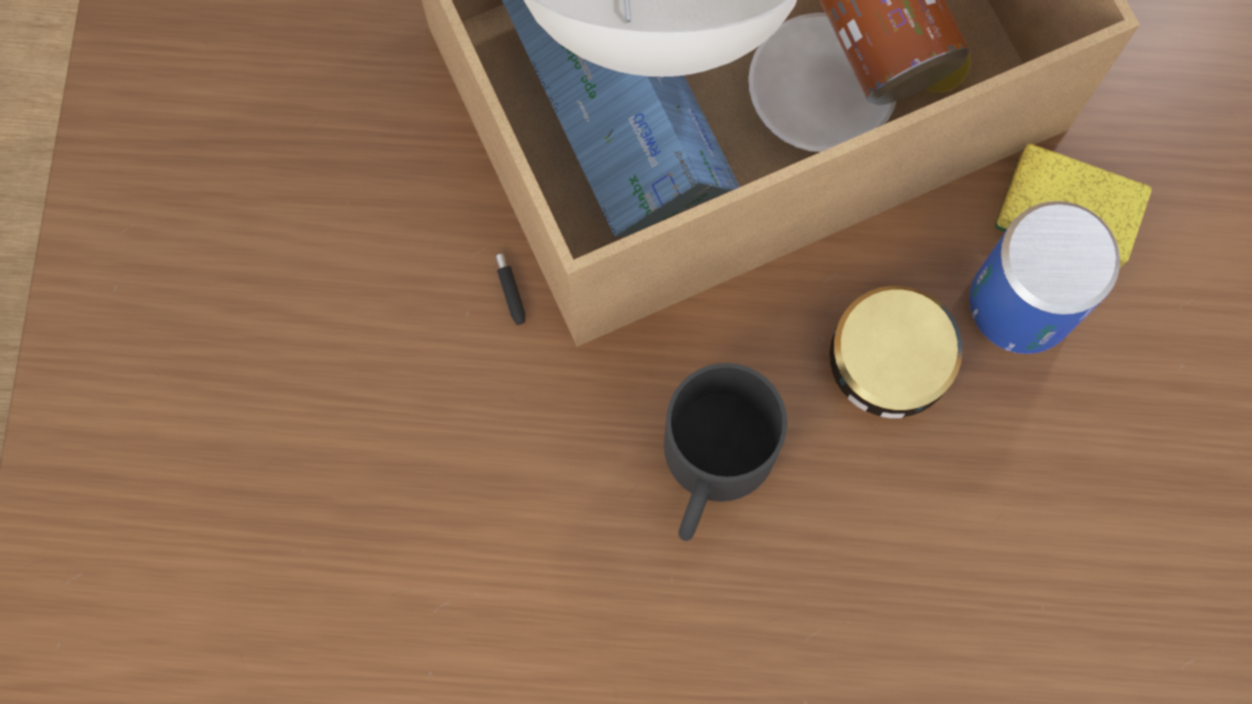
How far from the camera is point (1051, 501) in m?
1.10

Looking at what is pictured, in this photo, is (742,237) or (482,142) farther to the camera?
(482,142)

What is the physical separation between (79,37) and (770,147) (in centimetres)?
50.1

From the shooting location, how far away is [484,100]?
1004 mm

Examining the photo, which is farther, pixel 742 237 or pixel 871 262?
pixel 871 262

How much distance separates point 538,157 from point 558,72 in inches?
3.06

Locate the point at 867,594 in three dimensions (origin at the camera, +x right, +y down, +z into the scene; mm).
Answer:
(159, 160, 1090)

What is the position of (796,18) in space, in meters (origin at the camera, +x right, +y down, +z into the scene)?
(0.119, -0.234, 1.159)

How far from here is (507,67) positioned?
117.9 cm

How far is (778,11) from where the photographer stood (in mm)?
979

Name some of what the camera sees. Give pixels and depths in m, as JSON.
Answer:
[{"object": "plug", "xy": [511, 290], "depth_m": 1.131}, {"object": "mug", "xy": [722, 435], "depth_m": 1.112}]

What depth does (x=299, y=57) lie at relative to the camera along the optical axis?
3.887 ft

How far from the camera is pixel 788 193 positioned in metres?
1.01

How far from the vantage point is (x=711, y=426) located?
43.84 inches

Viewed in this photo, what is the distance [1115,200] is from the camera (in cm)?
112.8

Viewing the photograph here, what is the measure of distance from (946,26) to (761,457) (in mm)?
307

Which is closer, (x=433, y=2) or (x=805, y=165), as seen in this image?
(x=805, y=165)

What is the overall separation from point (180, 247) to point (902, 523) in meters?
0.53
